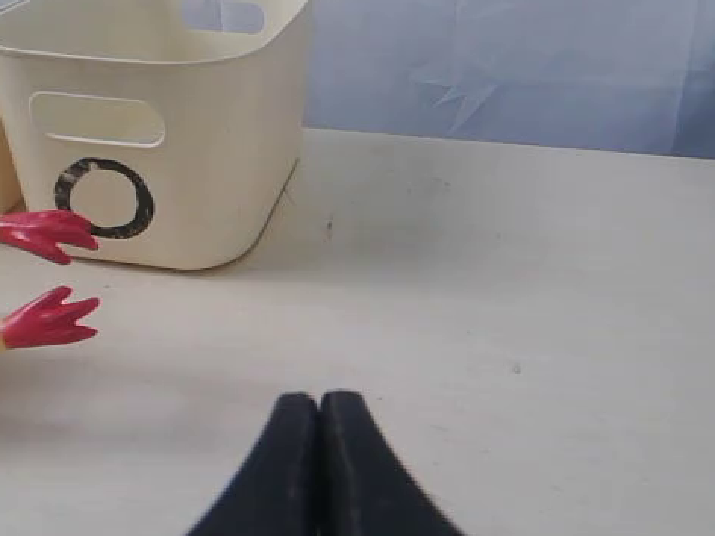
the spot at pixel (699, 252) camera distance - 0.53 m
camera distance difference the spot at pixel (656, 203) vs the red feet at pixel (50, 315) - 0.27 m
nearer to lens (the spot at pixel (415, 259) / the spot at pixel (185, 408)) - The spot at pixel (185, 408)
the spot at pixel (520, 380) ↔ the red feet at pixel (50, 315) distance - 0.24 m
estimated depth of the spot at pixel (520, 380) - 0.41 m
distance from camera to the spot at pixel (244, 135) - 0.43 m
